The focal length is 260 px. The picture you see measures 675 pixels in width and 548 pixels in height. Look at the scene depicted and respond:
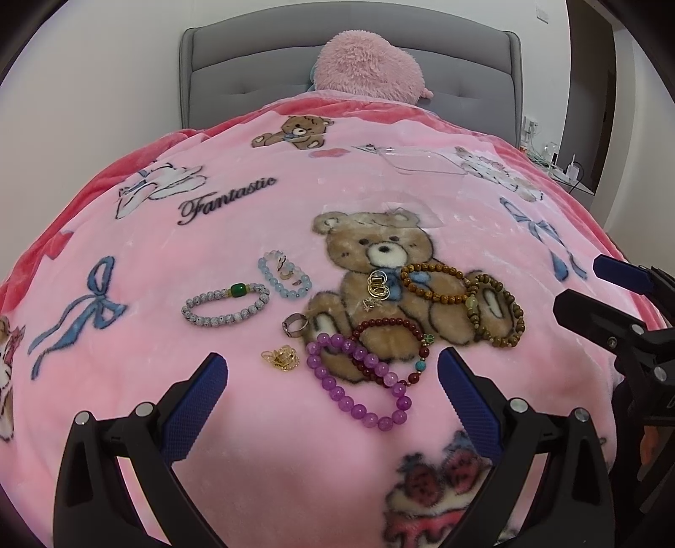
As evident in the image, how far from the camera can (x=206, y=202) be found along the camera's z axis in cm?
33.8

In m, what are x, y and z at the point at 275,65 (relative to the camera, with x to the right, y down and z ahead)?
(-0.237, -0.886, 0.751)

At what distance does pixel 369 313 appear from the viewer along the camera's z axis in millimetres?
206

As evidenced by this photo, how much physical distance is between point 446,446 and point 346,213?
0.28m

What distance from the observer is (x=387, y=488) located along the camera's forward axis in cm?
11.2

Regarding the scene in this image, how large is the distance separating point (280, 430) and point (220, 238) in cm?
23.0

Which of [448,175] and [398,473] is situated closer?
[398,473]

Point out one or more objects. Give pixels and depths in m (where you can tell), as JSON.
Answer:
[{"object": "glossy purple bead bracelet", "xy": [359, 385]}, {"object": "dark red bracelet", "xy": [395, 336]}, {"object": "fluffy pink blanket", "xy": [260, 436], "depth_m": 0.135}]

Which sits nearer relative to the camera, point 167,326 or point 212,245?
point 167,326

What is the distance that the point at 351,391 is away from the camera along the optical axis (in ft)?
0.53

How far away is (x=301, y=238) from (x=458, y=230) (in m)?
0.19

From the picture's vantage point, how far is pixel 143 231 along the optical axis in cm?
29.3

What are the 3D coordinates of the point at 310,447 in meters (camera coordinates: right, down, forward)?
(-0.014, 0.097, 0.132)

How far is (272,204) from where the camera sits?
13.27 inches

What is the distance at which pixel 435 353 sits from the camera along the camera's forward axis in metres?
0.18

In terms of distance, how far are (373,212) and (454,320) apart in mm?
184

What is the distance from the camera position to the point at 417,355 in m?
0.18

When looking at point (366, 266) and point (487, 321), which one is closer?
point (487, 321)
